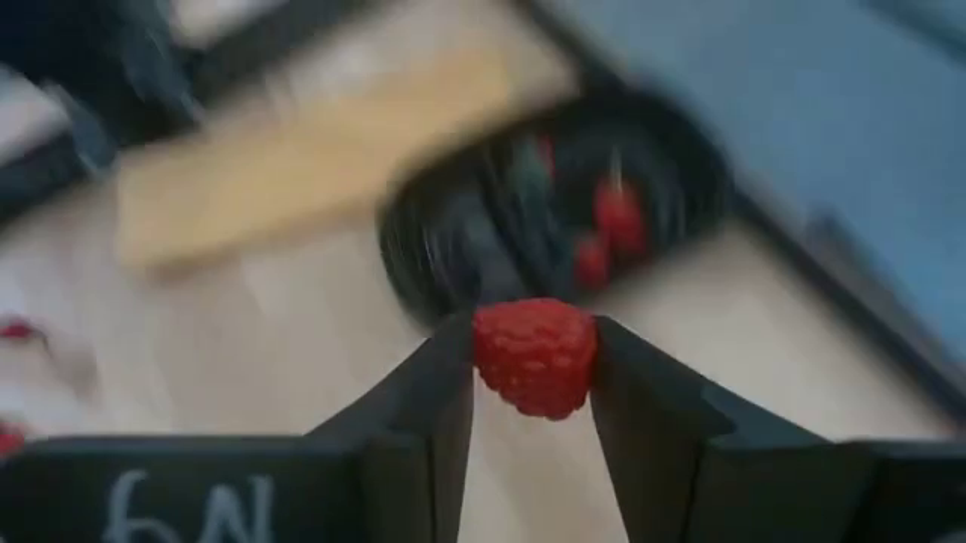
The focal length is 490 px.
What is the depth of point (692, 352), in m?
0.32
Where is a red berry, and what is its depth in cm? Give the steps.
Location: (535, 355)
Opposite edges: (535, 299), (535, 415)
Size in pixels = 415 - 299 = 116 px
Actual size ≈ 2.4 cm
Depth = focal length · actual size / size in pixels = 490 · 2.4 / 116 = 10.1 cm
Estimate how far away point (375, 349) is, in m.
0.36
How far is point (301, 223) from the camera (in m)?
0.40
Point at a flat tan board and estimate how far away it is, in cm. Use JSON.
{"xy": [302, 166], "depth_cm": 41.3}
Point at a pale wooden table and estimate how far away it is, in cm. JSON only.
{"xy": [287, 355], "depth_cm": 36.9}
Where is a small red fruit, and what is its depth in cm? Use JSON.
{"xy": [18, 328], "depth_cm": 41.1}
